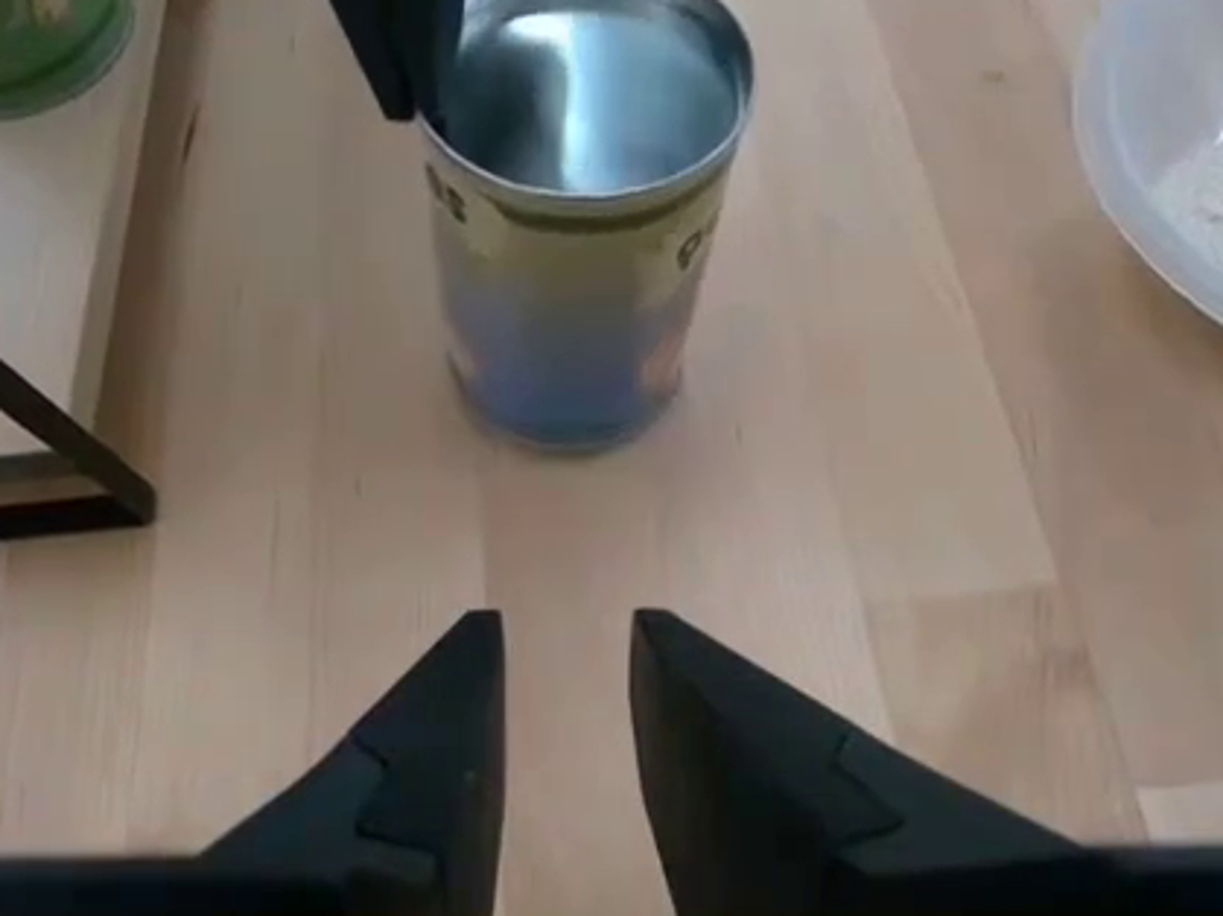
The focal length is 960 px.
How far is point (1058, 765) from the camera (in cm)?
21.1
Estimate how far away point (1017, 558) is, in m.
0.23
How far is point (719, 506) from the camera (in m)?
0.25
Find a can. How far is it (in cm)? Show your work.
Pixel: (588, 132)
Endpoints: (428, 166), (711, 238)
Size in the image = sqrt((711 - 428)^2 + (238 - 166)^2) = 292 px
True size ≈ 5.9 cm
Distance = focal length * true size / size in the image = 960 * 5.9 / 292 = 19.4 cm
